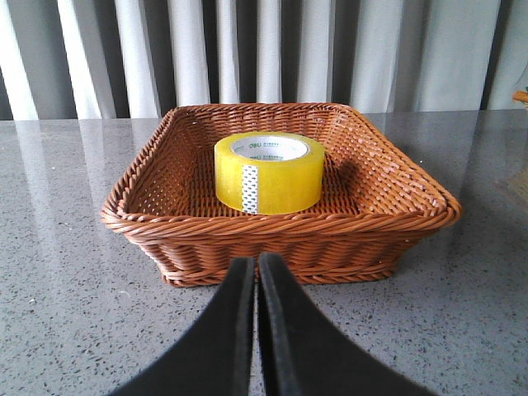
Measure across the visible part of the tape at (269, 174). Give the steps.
True size ≈ 10.7 cm
Edge pixels: (214, 173), (322, 173)
Size in the image = 322 - 214 = 108 px
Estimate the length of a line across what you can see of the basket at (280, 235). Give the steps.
True size ≈ 25.0 cm
Edge pixels: (107, 197), (447, 189)
Size in the image = √((447 - 107)² + (197 - 189)²) = 340 px
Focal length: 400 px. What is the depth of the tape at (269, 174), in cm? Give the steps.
Distance from the camera = focal length × true size / size in the image = 400 × 10.7 / 108 = 39.6 cm
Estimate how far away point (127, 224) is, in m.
0.256
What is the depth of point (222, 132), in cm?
56.1
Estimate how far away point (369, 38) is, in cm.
73.5
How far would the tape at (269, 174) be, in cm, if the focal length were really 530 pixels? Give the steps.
Distance from the camera = focal length × true size / size in the image = 530 × 10.7 / 108 = 52.5 cm
